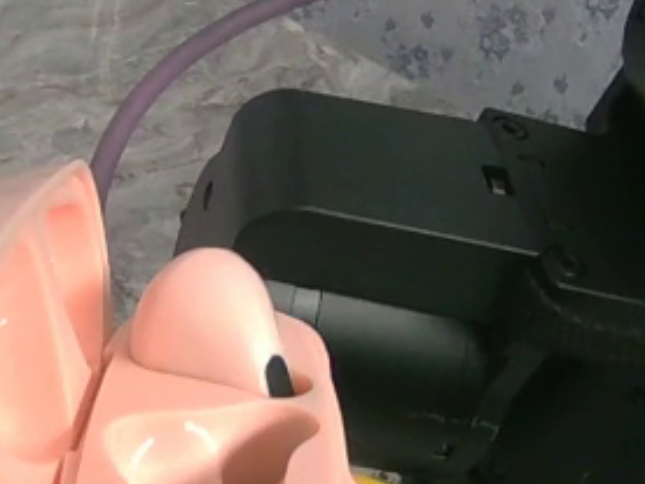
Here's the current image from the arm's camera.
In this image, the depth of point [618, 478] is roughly 18.5 cm.
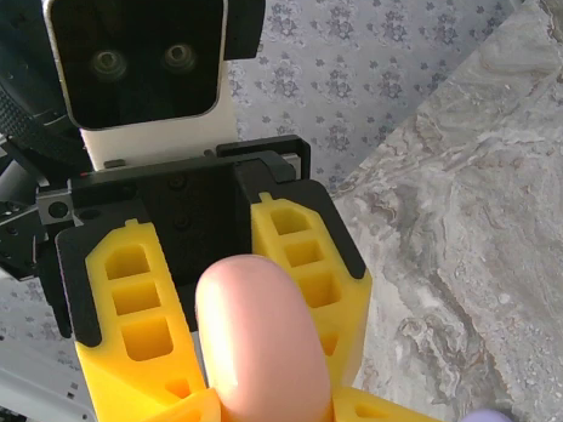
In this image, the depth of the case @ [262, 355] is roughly 7.5 cm.
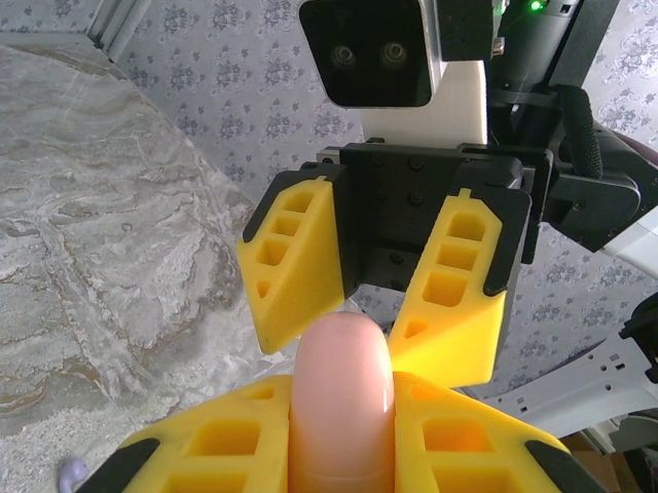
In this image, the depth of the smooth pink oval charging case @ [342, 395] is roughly 7.0 cm.
